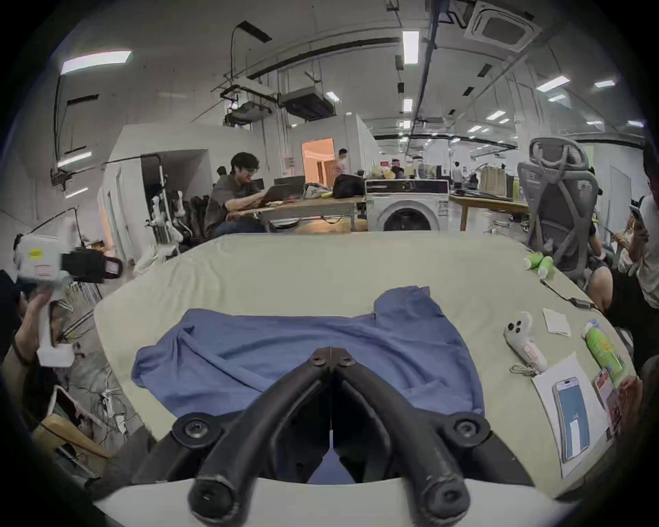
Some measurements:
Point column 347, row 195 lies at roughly 1.3 m from the camera.
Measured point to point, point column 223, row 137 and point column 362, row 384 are 6.3 m apart.
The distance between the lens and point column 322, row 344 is 0.3 m.
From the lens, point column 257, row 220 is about 1.6 m away.
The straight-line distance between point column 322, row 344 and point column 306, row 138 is 6.8 m.
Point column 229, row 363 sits 0.3 m from the camera.
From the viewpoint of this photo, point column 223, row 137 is 4.2 m away.
